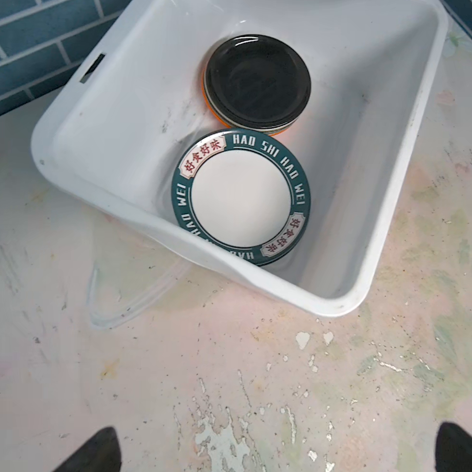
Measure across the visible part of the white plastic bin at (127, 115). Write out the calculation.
True size ≈ 31.5 cm
Opposite edges: (116, 21), (403, 178)
Apparent size = √((403 - 116)² + (178 - 21)²) = 327 px
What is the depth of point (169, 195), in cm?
41.5
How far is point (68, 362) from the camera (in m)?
0.36
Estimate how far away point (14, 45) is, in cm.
37.4
